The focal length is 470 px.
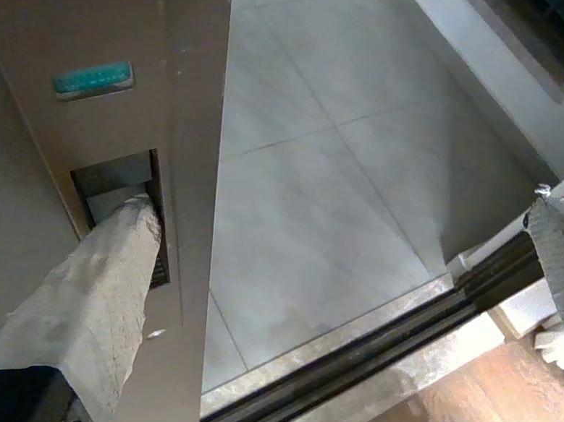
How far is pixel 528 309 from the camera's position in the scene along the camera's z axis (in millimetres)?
1133

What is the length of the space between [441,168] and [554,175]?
1.283ft

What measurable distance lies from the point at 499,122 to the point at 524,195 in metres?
0.284

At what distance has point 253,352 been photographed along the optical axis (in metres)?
1.145

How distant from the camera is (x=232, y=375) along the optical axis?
43.92 inches

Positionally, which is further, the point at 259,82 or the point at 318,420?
the point at 259,82

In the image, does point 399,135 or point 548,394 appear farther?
point 399,135

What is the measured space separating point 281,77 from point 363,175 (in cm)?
44.2

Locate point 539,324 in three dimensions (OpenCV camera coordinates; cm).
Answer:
(68.2, 30.0, 118.9)

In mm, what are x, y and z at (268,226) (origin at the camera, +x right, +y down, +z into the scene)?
(-34, 44, 1309)

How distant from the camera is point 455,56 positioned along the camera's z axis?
166.5cm

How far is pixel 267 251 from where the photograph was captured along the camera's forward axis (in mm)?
1273

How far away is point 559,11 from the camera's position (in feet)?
4.783

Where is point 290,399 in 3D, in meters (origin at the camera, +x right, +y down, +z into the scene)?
(0.021, 0.450, 1.091)

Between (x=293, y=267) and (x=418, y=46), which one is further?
(x=418, y=46)

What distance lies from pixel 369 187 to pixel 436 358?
0.537 m

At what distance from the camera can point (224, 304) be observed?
3.892 ft

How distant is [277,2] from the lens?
1.750 meters

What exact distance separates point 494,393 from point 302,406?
1.647ft

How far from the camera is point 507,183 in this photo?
152.2 cm

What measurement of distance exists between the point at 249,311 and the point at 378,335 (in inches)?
13.21
